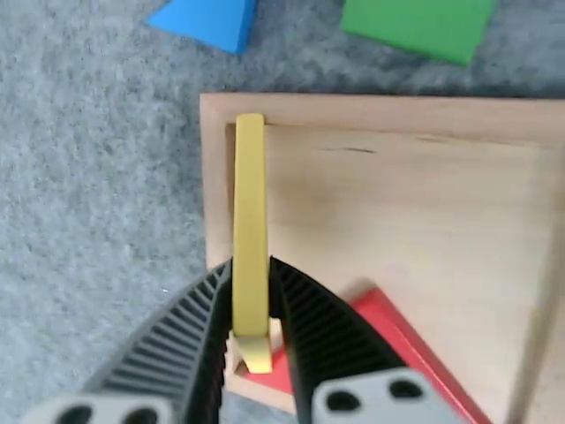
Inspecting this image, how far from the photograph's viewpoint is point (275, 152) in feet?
0.460

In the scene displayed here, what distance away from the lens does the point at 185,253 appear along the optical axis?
17.2 cm

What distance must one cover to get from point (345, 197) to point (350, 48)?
0.047 metres

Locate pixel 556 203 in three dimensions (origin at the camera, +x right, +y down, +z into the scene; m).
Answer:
(0.076, -0.003, 0.111)

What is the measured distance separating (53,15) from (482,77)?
0.533 ft

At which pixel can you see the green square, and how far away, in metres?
[415,26], 0.107 metres

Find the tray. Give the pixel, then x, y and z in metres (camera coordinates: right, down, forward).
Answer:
(396, 202), at (0.038, -0.004, 0.130)

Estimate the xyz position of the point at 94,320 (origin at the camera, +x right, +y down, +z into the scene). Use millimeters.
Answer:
(-96, 54, 207)

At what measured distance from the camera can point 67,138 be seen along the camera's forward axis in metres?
0.179

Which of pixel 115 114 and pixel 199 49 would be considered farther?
pixel 115 114

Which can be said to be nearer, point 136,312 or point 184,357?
point 184,357

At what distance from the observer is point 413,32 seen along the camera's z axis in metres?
0.107

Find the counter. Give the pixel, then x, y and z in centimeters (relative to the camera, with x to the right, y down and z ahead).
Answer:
(97, 202), at (-8.4, -0.6, 18.4)

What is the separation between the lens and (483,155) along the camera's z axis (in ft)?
0.383

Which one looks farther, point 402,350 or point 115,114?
point 115,114

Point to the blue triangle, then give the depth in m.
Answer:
(207, 18), 0.128 m

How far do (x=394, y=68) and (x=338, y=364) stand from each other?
0.086 meters

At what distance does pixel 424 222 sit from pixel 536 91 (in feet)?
0.156

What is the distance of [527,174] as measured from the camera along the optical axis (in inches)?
4.48

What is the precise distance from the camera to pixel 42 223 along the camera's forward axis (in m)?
0.203

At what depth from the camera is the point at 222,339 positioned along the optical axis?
0.103m
